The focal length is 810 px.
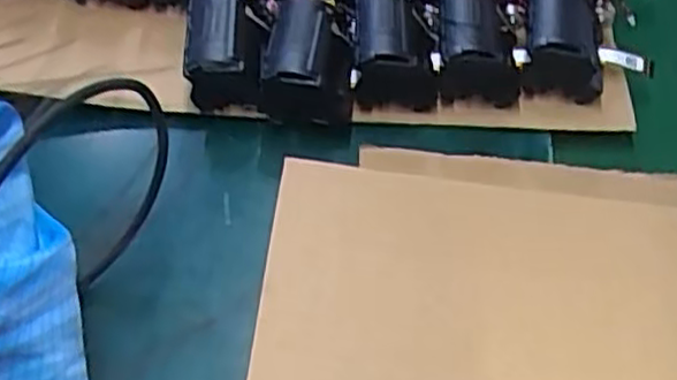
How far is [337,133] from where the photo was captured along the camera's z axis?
0.467m

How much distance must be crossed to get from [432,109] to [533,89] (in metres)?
0.061

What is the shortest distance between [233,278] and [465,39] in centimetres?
18.2

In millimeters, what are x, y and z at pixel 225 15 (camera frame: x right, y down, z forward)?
(-67, -104, 482)

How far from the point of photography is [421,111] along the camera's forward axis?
0.472 meters

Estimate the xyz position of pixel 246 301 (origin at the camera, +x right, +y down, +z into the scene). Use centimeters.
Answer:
(-4.4, 5.4, 39.0)

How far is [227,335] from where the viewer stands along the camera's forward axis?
0.384 m

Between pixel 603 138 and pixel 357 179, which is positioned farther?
pixel 603 138

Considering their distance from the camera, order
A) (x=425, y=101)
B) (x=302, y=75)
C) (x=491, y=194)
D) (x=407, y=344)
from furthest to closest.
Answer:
1. (x=425, y=101)
2. (x=302, y=75)
3. (x=491, y=194)
4. (x=407, y=344)

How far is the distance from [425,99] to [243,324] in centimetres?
18.1

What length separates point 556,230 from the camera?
35.9 centimetres

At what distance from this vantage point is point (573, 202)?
37.3 cm

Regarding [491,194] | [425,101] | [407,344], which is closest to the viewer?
[407,344]

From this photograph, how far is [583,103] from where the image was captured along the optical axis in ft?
1.546

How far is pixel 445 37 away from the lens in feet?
1.554

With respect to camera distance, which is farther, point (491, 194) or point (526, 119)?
point (526, 119)

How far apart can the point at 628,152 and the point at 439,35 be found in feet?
0.416

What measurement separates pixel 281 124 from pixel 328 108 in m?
0.033

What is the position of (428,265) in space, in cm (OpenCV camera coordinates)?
(4.0, 3.4, 36.2)

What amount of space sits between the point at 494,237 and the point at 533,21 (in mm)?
158

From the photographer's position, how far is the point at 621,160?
45.7cm

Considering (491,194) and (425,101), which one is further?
(425,101)

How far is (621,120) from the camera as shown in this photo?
0.462m
